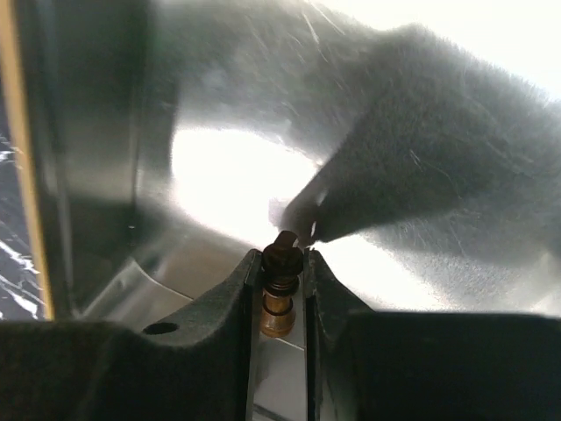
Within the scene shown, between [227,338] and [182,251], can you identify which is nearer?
[227,338]

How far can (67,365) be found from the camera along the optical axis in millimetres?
32

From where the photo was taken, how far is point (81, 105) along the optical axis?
0.384 ft

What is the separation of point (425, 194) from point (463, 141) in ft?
0.073

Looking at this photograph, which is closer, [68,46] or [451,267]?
[68,46]

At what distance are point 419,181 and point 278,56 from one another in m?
0.063

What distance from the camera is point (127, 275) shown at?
19.1 cm

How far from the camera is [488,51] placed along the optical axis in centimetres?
10.4

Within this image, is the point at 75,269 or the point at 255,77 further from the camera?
the point at 75,269

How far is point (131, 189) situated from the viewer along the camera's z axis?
16.8cm

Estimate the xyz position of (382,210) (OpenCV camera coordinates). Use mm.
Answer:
(38, 0, 140)

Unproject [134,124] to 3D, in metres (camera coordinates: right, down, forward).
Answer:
(-0.056, -0.033, 0.150)

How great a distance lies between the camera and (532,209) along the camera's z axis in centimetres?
12.2

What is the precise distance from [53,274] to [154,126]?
0.212 ft

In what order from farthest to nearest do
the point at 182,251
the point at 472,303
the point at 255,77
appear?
the point at 182,251
the point at 472,303
the point at 255,77

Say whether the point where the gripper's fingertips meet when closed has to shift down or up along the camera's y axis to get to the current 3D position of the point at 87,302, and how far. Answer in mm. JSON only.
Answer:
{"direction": "down", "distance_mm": 20}

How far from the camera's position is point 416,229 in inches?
5.53

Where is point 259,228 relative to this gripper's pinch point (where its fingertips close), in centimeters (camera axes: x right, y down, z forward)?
(-1.0, -1.1, 1.5)

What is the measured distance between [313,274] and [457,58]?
0.249 ft

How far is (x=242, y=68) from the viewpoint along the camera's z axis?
12.9cm

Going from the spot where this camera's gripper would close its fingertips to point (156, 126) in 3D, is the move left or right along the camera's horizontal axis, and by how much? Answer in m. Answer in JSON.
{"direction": "left", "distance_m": 0.049}

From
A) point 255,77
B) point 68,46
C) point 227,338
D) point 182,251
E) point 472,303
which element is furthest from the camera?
point 182,251

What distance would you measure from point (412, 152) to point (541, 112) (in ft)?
0.126

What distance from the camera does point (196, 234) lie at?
0.580 ft

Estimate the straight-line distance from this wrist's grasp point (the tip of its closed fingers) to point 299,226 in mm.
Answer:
16

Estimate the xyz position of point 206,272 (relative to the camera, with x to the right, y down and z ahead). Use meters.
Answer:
(-0.036, 0.030, 0.189)

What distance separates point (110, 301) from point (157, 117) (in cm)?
8.7
